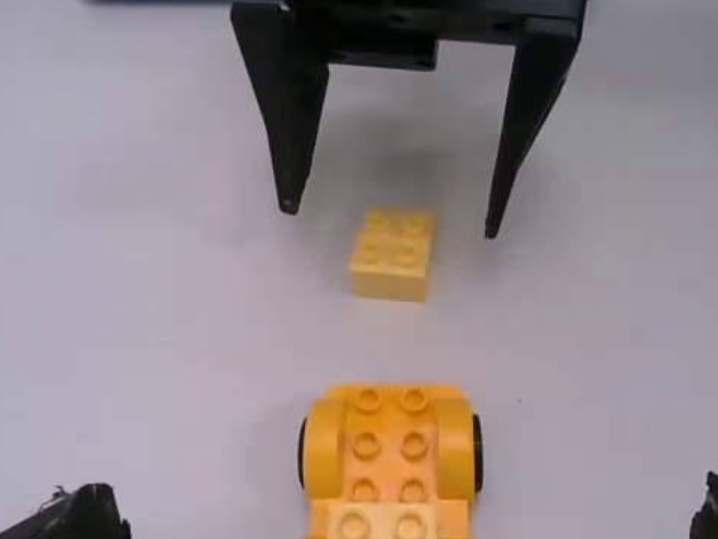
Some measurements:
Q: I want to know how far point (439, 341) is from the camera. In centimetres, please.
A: about 24 cm
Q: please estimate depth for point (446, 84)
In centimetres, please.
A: about 35 cm
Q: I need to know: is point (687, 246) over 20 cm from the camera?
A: yes
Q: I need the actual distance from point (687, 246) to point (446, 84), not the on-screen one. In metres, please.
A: about 0.17 m
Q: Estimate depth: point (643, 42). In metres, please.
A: about 0.36 m
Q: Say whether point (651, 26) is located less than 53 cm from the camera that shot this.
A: yes
